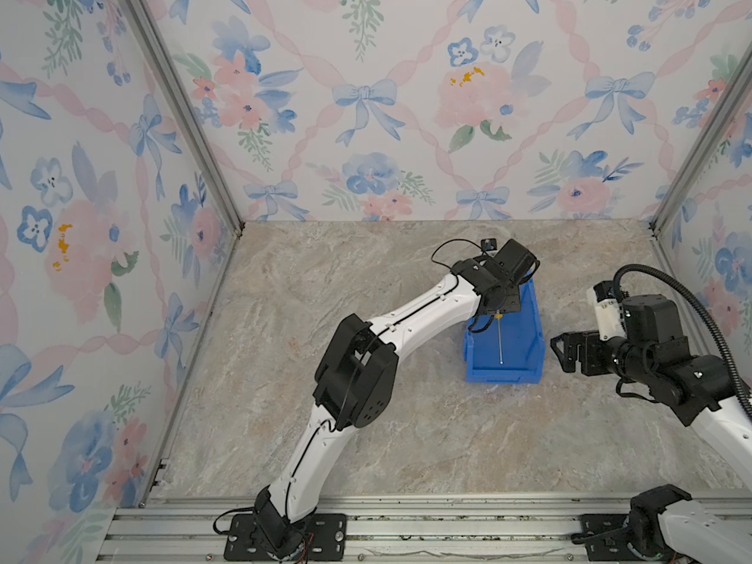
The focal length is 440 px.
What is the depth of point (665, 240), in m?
1.241
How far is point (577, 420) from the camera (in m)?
0.889
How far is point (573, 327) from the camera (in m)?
1.022
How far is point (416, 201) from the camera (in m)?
1.204
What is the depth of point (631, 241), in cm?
118.7
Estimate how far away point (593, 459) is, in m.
0.842
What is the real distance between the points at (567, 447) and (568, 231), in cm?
58.8
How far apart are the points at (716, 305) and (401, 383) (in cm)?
75.4
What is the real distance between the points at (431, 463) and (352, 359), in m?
0.359
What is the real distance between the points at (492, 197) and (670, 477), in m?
0.746
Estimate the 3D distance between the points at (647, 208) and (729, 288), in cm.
32.6
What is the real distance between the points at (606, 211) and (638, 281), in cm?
22.9
